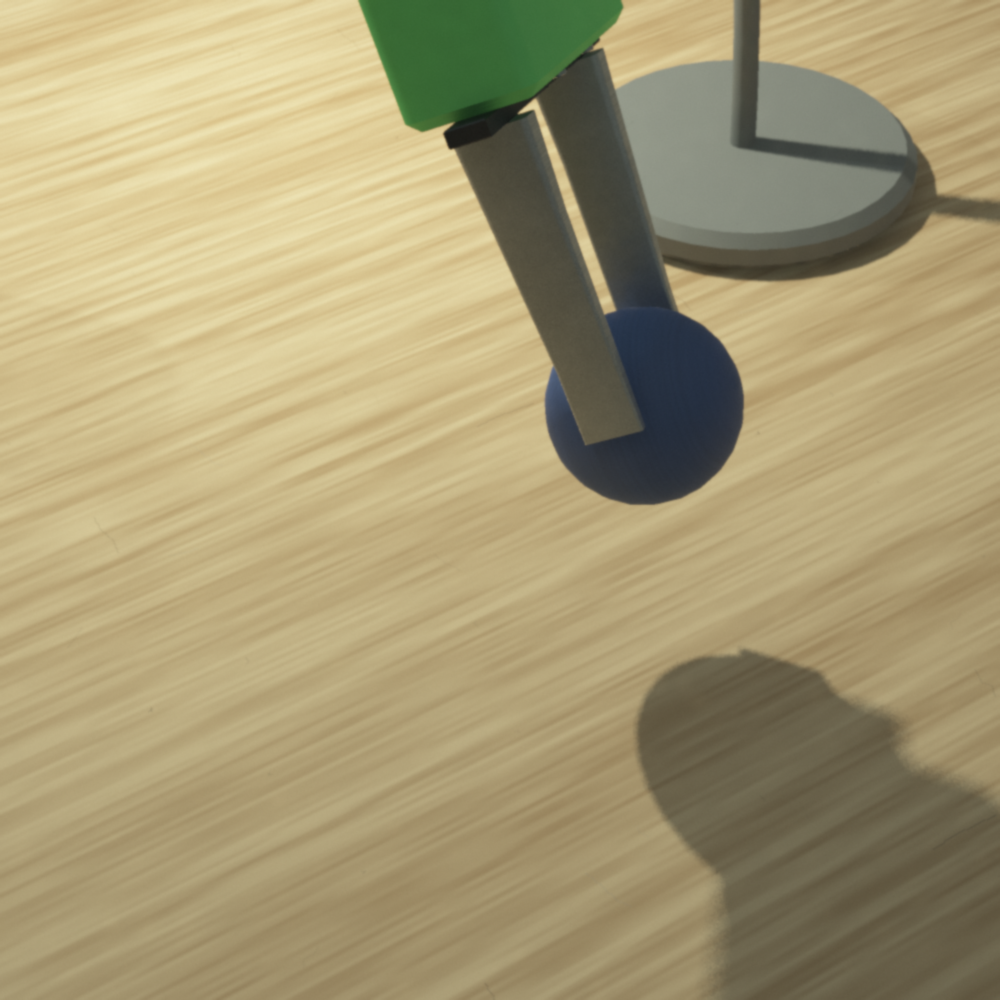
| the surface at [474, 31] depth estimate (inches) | 27.8 |
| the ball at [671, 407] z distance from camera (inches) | 30.2 |
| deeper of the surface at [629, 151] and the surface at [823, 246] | surface at [823, 246] |
